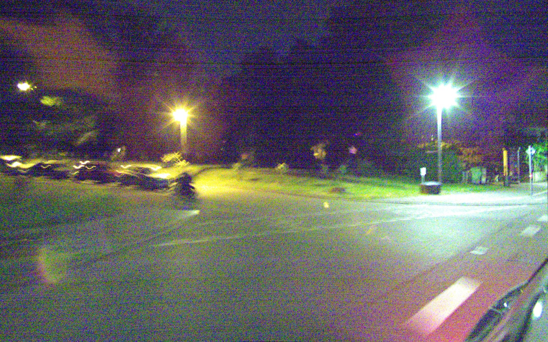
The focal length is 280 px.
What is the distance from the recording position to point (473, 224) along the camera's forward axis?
770 cm

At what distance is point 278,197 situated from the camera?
47.4 ft

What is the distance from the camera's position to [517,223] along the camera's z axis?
782cm

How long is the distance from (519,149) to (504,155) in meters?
10.1

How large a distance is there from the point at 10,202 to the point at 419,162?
30.4 meters

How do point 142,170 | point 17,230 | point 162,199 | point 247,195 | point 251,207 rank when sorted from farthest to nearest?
point 142,170 > point 247,195 > point 162,199 > point 251,207 > point 17,230

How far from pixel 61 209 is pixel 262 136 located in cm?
2355

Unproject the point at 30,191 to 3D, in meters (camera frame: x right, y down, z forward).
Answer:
(-10.67, 1.01, 12.61)

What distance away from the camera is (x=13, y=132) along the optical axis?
14.4 meters

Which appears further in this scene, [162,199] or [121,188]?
[121,188]

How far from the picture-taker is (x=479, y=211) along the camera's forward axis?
10117mm

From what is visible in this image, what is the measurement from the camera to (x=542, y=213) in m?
9.73

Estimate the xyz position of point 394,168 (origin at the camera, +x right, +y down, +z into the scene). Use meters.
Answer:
(13.74, 0.09, 31.48)

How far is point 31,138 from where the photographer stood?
13.5m

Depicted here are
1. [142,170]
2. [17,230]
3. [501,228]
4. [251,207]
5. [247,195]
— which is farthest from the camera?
[142,170]

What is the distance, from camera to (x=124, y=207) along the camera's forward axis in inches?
396

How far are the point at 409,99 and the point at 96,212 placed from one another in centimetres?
3492

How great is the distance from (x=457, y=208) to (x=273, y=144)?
23040 mm

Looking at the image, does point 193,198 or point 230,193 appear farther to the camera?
point 230,193

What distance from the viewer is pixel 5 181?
1655 cm

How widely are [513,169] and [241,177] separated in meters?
31.8

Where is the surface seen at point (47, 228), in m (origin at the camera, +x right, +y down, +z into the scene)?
(-5.37, 1.41, 6.84)

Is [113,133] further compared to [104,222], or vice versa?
[113,133]
